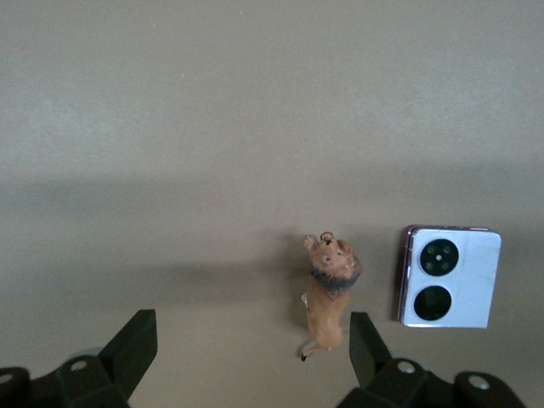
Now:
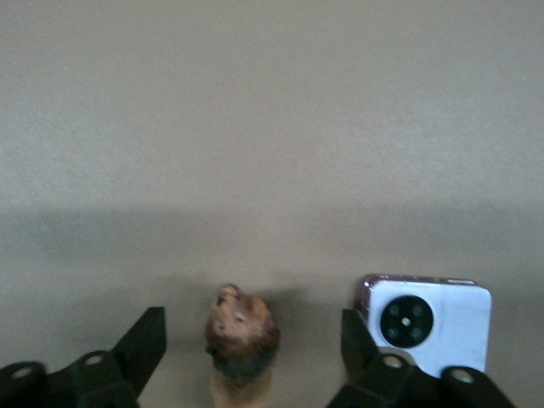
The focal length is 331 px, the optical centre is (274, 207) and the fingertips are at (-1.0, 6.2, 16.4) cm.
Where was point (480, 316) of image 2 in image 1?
[492, 252]
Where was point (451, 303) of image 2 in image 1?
[472, 243]
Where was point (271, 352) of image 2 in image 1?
[357, 275]
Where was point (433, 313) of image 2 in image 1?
[458, 251]
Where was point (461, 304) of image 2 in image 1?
[479, 244]
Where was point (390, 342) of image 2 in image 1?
[427, 271]
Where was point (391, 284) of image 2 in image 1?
[428, 231]
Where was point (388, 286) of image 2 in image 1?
[426, 232]
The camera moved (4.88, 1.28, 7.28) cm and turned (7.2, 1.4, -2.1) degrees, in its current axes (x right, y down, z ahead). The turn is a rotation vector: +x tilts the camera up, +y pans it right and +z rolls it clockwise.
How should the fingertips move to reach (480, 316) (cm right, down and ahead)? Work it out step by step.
Same point in image 1: (492, 252)
Lens distortion: small
Corrected for the turn = (492, 252) rotated by (-7.2, -1.4, 2.1) degrees = (484, 302)
Parallax in y = 302 - 316 = -14 px
Pixels from centre = 302 - 207 = 95 px
Depth = (focal length * move down - pixels from centre * move ahead) / parallax = (331 * 1.28 - 95 * 7.28) / (-14) = (423.68 - 691.6) / (-14) = -267.92 / (-14) = 19.1 cm
Right of the camera: about 12.1 cm
Down from the camera: about 6.4 cm
Offset = (right, down, depth) - fingertips = (12.1, 6.4, 19.1) - (-1.0, 6.2, 16.4) = (13.1, 0.2, 2.7) cm
Would the fingertips close on that exact spot? no
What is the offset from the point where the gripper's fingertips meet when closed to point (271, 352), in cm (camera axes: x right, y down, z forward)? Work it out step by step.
Same point in image 1: (357, 275)
Lens distortion: small
Corrected for the turn = (357, 275) rotated by (-7.2, -1.4, 2.1) degrees = (348, 322)
Parallax in x = 348 - 271 = 77 px
Pixels from centre = 348 - 274 = 74 px
Depth = (focal length * move right - pixels from centre * move ahead) / parallax = (331 * 4.88 - 74 * 7.28) / 77 = (1615.28 - 538.72) / 77 = 1076.56 / 77 = 14.0 cm
Right of the camera = (x - centre x) * depth / focal length = (271 - 274) * 14.0 / 331 = -0.1 cm
Down from the camera = (y - centre y) * depth / focal length = (352 - 207) * 14.0 / 331 = 6.1 cm
Offset = (right, down, depth) - fingertips = (-0.1, 6.1, 14.0) - (-1.0, 6.2, 16.4) = (0.9, -0.1, -2.4) cm
Would the fingertips close on that exact spot? yes
